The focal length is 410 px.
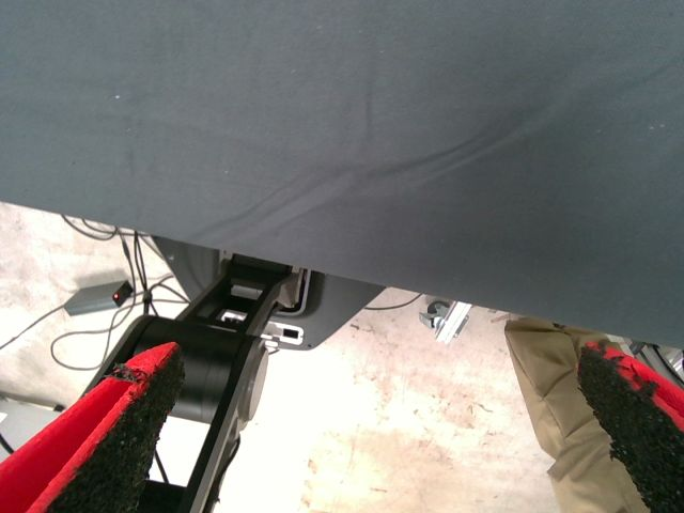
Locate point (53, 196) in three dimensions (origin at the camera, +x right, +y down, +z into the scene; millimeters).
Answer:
(-173, -32, 238)

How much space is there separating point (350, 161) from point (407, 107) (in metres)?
0.04

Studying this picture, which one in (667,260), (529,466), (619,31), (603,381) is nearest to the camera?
(603,381)

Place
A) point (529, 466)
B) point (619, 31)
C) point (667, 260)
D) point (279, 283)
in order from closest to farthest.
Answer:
point (619, 31)
point (667, 260)
point (279, 283)
point (529, 466)

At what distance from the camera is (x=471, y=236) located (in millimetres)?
228

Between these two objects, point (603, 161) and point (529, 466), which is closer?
point (603, 161)

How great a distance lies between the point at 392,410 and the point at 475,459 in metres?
0.47

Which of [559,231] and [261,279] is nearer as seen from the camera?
[559,231]

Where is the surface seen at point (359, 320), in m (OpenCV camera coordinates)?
(0.040, 0.239, 1.431)

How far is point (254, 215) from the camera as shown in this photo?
0.758ft

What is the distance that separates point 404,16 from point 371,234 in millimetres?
109

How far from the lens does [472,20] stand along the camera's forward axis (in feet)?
0.58

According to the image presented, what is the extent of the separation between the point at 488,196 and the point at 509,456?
6.190 feet

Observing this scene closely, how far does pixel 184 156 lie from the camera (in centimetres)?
21.5

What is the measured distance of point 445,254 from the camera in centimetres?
23.5

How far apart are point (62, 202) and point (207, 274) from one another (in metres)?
0.78

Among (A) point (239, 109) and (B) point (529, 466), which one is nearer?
(A) point (239, 109)

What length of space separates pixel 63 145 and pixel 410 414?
5.449 feet

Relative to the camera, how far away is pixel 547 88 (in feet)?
0.61

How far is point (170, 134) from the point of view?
0.690 ft

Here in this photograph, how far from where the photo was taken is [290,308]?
99.7 cm

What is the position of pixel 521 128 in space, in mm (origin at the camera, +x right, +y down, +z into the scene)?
(83, -59, 196)

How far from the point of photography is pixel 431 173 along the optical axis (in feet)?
0.69
